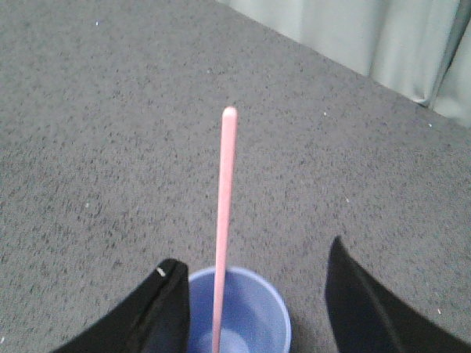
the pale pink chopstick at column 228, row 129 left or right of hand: left
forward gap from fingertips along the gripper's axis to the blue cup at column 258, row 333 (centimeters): 12.3
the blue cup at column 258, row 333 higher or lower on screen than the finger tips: lower
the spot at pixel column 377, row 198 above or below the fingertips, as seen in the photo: above
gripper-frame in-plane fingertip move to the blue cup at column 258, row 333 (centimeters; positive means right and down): [0.4, 12.9]
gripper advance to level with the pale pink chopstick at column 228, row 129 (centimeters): 5.7
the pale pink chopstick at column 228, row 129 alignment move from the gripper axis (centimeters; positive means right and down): [-1.1, -3.4]
